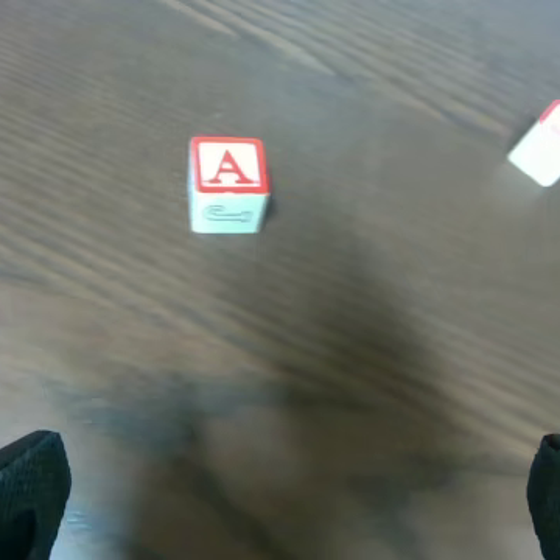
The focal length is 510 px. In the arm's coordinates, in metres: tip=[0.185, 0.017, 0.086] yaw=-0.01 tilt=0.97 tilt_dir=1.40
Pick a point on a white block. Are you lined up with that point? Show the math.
White block: pixel (226, 165)
Going straight down, the gripper lands at: (230, 503)
Gap right in the image ~ -0.013 m
Gap up in the image ~ 0.125 m
Image right, in the arm's axes = (cos(yaw), sin(yaw)) = (cos(-0.01), sin(-0.01)) = (1.000, -0.010)
Image up, in the arm's axes = (-sin(yaw), cos(yaw)) = (0.010, 1.000)
Move = gap right * image right + gap up * image up = -0.013 * (1.000, -0.010) + 0.125 * (0.010, 1.000) = (-0.012, 0.125) m
Target = tip + move = (0.185, 0.017) + (-0.012, 0.125) = (0.173, 0.142) m
Length of the move = sqrt((-0.012)**2 + 0.125**2) = 0.126 m
Lined up (within 0.02 m)? 0.126 >= 0.02, so no
